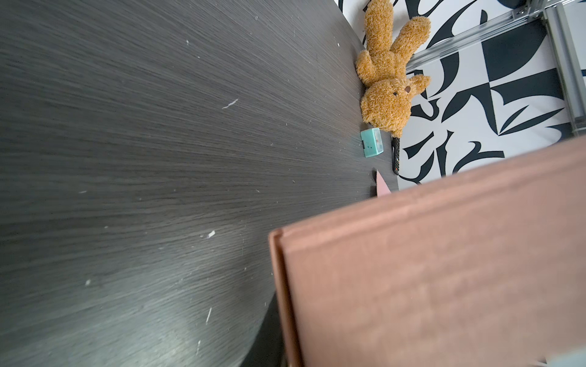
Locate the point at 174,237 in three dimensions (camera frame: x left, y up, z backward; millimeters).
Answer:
(92, -43, -149)

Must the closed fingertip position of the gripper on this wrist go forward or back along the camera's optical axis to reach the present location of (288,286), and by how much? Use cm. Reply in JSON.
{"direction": "back", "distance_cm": 4.2}

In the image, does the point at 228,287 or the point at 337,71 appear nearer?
the point at 228,287

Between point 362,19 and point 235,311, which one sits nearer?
point 235,311

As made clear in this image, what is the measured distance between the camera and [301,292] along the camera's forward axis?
0.051 meters

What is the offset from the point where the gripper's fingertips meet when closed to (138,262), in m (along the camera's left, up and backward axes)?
(0.103, -0.001, -0.037)

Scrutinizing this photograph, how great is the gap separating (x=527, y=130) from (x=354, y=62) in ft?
1.767

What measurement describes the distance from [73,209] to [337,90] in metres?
0.405

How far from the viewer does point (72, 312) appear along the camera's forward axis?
107 mm

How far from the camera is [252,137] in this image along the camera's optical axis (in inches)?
8.71

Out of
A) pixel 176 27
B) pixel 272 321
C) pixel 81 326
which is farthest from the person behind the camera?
pixel 176 27

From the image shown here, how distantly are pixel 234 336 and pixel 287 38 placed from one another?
0.338 m

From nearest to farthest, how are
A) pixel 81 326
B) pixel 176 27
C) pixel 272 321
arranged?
pixel 272 321 < pixel 81 326 < pixel 176 27

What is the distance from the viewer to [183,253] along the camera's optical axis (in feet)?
0.499

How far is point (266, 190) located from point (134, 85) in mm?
137

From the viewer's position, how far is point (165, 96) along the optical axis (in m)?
0.157

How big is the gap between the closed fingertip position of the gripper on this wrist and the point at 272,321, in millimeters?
31

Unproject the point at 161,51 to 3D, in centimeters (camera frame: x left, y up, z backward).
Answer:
(10.8, 8.9, -15.9)

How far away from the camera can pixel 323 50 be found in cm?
38.7

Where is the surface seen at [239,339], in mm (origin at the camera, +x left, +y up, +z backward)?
(53, -133, -178)

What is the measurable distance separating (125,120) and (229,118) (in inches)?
3.23

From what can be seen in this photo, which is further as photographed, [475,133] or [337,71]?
[475,133]

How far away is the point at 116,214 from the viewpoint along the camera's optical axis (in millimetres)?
126

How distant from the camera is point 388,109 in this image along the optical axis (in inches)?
19.51

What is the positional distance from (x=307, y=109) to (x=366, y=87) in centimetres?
33.1

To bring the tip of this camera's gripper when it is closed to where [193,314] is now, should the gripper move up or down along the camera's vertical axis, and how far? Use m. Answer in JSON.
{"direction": "down", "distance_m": 0.046}

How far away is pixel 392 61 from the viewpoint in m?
0.537
